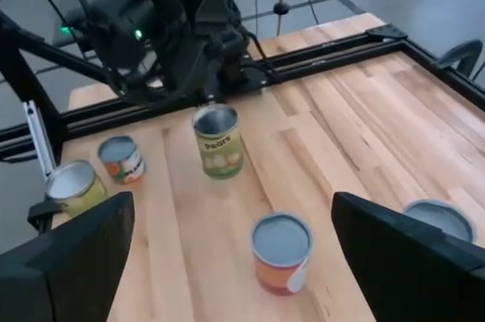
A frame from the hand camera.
forward reach from fingertips to the round-topped can at pixel (x=121, y=156)	0.38 meters
end effector lateral offset to the round-topped can at pixel (x=121, y=156)	left 0.15 meters
